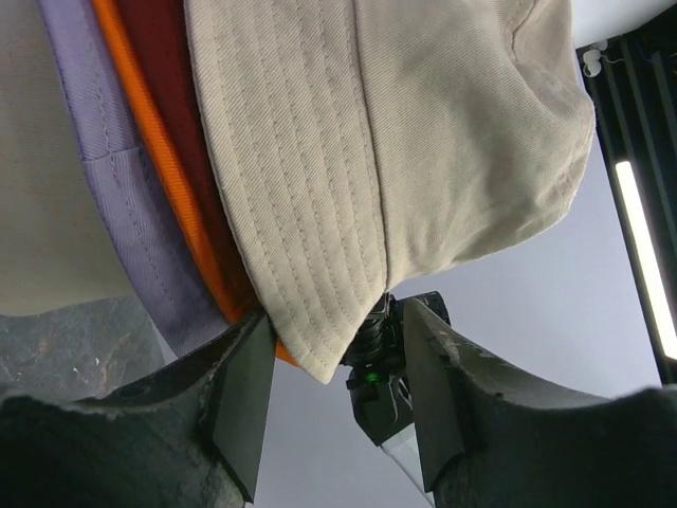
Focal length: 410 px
Operator: I want to know how far the surface at 544,138 is from the camera. Reply in plain English.
Robot: As far as I can tell, the surface at 544,138 is 15.3 cm from the camera.
Operator: what is distance of the cream-beige hat seen at 423,139 to the camera
Reply in plain English.
Robot: Seen from the camera, the cream-beige hat seen at 423,139 lies at a depth of 14.7 cm.
Operator: Between the surface at 450,242 and the surface at 250,142, which is at greater depth? Reply in plain English.
Robot: Seen from the camera, of the surface at 450,242 and the surface at 250,142 the further one is the surface at 450,242.
Operator: Which is at a greater distance from the camera, the surface at 500,333 or the surface at 407,236? Reply in plain English.
Robot: Of the surface at 500,333 and the surface at 407,236, the camera is farther from the surface at 500,333.
Operator: If I'm looking through this camera, how far away is the surface at 323,216? Reply in plain English.
Robot: In camera coordinates, the surface at 323,216 has a depth of 13.6 cm.
Operator: camera to the surface at 659,216 distance pls
Reply in plain English.
Robot: In this image, the depth of the surface at 659,216 is roughly 218.6 cm.
